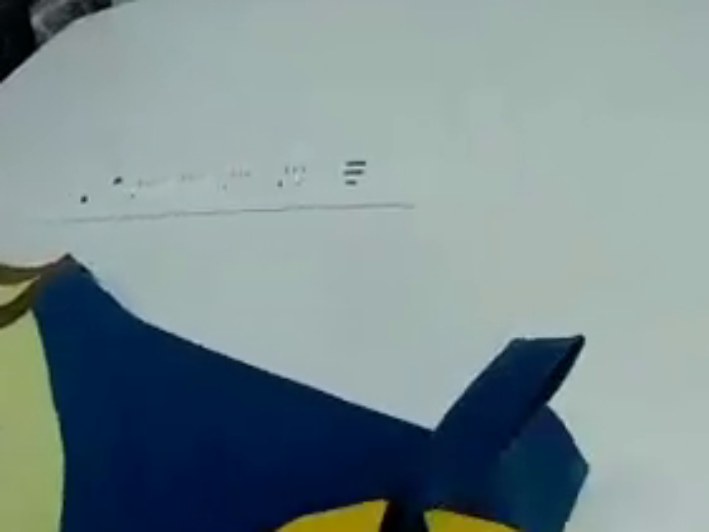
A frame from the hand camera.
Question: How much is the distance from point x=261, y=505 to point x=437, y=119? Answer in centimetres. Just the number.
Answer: 28.5

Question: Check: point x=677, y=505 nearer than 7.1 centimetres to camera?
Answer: No

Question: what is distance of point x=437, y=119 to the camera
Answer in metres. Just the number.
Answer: 0.374

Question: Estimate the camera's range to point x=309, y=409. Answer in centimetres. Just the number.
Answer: 23.2

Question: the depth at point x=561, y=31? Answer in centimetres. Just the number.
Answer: 45.0

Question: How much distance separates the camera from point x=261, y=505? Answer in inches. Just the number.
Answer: 8.0

